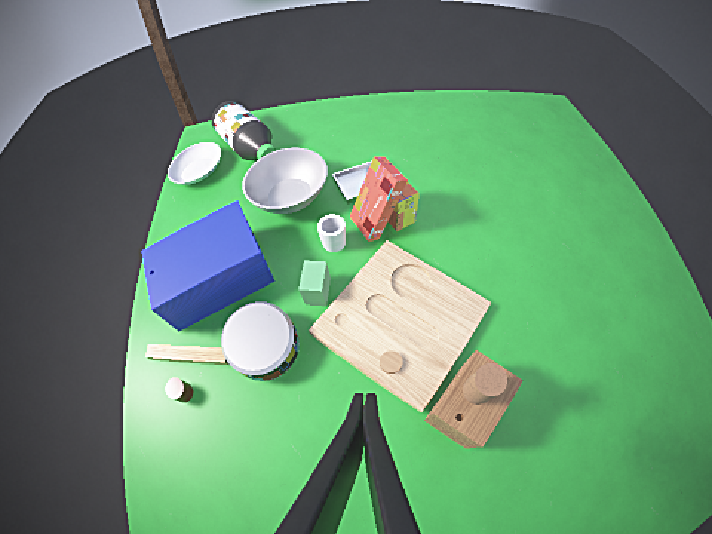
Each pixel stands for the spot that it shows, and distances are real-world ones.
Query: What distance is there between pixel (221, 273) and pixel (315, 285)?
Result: Roughly 106mm.
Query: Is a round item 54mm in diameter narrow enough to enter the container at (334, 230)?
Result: No.
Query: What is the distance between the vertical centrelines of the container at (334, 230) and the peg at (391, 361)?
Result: Roughly 178mm.
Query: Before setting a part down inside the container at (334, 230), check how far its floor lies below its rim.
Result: Roughly 33mm.
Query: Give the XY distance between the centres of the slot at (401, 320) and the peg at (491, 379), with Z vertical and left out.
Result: Roughly 112mm.
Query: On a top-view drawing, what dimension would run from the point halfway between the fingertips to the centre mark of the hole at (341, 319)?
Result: Roughly 132mm.
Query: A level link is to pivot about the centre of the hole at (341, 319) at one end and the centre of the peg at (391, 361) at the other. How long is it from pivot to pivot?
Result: Roughly 74mm.
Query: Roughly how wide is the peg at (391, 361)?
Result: Roughly 24mm.
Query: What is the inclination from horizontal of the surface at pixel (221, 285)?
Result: Roughly 90 deg.
